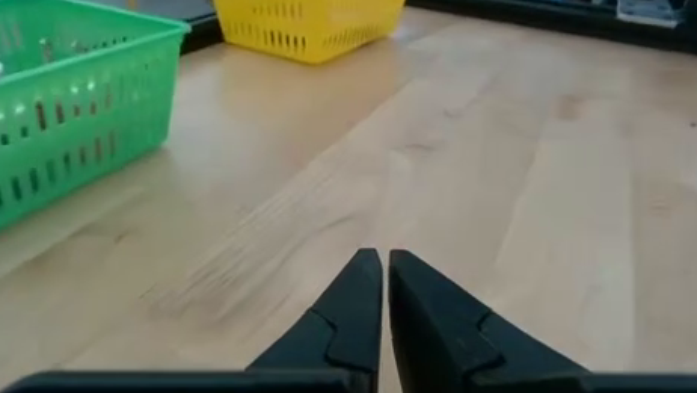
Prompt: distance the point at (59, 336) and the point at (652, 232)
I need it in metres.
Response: I get 0.22 metres.

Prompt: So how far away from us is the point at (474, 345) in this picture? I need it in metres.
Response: 0.07 metres.

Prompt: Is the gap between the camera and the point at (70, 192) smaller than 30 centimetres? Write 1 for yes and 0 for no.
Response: 1

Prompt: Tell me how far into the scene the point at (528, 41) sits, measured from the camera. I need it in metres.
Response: Depth: 0.44 metres.

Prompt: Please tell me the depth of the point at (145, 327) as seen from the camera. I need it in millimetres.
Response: Somewhere near 144 millimetres.

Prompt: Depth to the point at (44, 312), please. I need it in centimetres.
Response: 15 centimetres or so.

